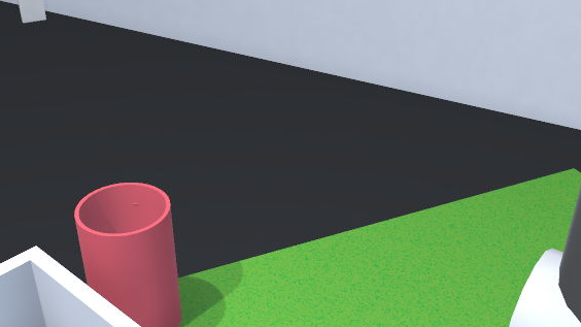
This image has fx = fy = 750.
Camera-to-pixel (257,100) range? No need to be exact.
Roughly 2.9 m.

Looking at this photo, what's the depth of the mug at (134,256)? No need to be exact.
It's roughly 0.5 m from the lens.

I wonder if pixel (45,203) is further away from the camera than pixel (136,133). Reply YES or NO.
NO.

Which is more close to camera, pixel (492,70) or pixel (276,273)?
Closer: pixel (276,273)

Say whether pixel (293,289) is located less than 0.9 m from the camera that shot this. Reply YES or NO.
YES.

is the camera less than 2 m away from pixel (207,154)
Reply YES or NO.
NO.

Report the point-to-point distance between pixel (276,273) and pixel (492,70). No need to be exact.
approx 2.3 m

